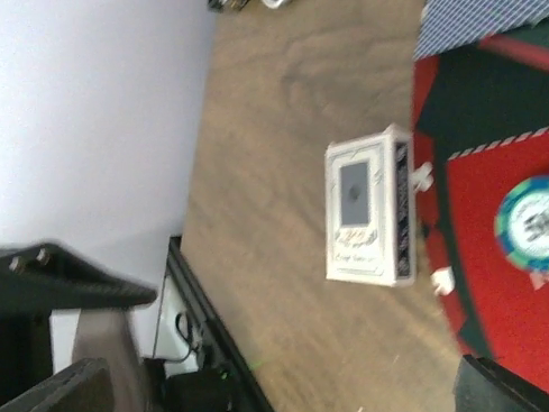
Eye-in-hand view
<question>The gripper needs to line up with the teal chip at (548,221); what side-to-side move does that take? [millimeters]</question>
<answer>right: 110 millimeters</answer>
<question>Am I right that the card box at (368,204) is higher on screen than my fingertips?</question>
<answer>yes</answer>
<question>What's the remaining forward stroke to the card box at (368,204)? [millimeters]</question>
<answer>approximately 176 millimeters</answer>
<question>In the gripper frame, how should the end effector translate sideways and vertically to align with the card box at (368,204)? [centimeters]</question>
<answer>right: 5.2 centimeters / down: 3.1 centimeters</answer>
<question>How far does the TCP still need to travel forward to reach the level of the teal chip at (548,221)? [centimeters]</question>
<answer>approximately 9.3 centimeters</answer>
